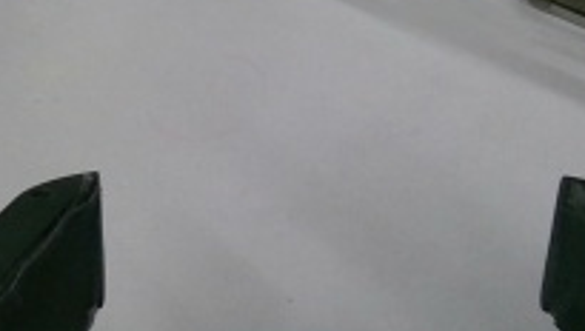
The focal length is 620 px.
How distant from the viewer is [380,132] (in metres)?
0.178

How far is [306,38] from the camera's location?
21.0 centimetres

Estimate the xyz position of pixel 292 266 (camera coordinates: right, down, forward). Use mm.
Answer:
(0, 25, 153)

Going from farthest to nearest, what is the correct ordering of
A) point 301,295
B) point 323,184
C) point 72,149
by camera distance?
point 72,149
point 323,184
point 301,295

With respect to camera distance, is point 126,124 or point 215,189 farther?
point 126,124

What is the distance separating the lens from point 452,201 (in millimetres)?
160

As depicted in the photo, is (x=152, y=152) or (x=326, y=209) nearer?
(x=326, y=209)

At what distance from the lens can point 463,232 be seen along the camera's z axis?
154 millimetres

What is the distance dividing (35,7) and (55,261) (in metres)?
0.202

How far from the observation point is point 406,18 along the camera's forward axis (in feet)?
0.690

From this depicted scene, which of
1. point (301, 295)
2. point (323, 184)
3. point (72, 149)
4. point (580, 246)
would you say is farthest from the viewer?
point (72, 149)

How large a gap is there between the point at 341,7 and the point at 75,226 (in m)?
0.159

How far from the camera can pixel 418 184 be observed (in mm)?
165

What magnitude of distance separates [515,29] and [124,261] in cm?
13.9

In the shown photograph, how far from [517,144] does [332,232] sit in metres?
0.056

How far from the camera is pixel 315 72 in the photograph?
19.8 centimetres

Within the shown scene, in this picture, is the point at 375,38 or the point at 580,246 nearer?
the point at 580,246

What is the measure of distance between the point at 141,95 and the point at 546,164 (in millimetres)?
123

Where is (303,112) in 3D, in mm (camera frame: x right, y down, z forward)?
(3, -16, 187)

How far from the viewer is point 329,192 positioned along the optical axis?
0.167m

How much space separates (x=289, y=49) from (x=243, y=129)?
37 millimetres

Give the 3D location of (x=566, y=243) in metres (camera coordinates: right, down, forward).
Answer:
(0.041, 0.012, 0.094)

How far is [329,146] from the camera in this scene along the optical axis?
0.177 metres
